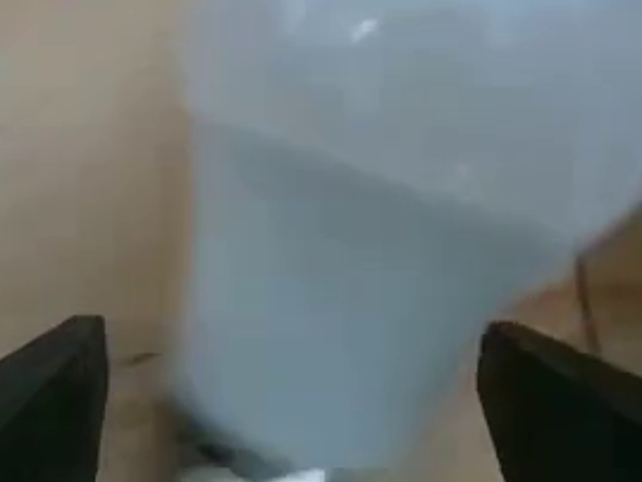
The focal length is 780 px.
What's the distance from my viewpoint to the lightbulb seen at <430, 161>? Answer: about 12.3 centimeters
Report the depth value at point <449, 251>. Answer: about 12.4 centimeters
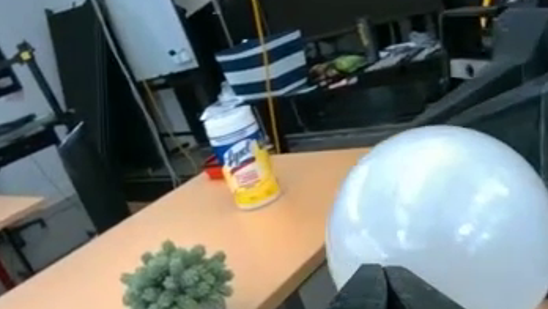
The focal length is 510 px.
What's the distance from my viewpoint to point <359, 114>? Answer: about 314.8 centimeters
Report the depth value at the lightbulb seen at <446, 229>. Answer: about 10.6 centimeters
